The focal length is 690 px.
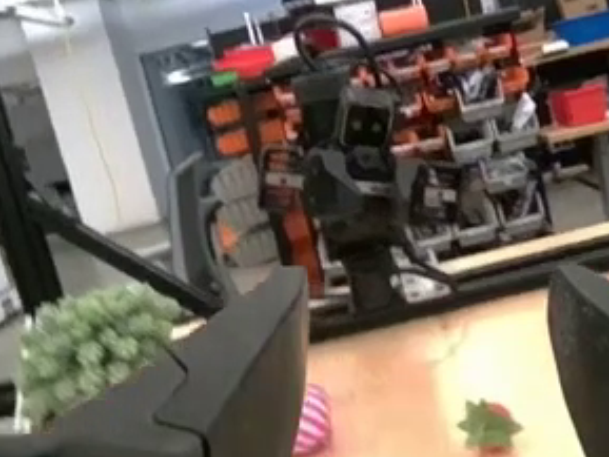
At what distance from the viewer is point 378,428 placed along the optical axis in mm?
557

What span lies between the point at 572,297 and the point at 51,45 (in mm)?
5804

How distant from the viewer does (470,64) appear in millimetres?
2265

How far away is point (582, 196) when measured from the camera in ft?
11.569

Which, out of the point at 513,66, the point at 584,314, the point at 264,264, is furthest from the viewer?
the point at 264,264

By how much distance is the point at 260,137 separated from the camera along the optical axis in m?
2.873

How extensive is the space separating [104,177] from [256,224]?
277.9 cm

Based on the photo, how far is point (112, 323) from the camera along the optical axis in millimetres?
626

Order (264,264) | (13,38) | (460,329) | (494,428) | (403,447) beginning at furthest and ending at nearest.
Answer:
(13,38) > (264,264) > (460,329) > (403,447) > (494,428)

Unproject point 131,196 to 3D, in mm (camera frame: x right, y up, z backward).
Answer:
(-1327, 256, -5440)

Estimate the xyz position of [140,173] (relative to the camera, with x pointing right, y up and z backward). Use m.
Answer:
(-1.263, 0.436, -5.422)

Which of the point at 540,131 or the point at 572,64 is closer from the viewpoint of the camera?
the point at 540,131

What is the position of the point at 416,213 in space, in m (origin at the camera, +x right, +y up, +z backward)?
(0.100, 0.014, -0.600)

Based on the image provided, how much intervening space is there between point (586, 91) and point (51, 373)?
7.209 ft

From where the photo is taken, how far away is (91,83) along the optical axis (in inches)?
211.49

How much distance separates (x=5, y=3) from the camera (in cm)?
533.5

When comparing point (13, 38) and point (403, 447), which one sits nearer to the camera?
point (403, 447)

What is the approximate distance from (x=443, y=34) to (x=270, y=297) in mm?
2325

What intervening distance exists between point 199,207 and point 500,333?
1.775 meters

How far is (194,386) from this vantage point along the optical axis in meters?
0.069

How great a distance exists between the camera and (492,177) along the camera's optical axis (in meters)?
2.303

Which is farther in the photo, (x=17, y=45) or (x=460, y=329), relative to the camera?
(x=17, y=45)

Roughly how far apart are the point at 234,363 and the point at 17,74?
5.877 m
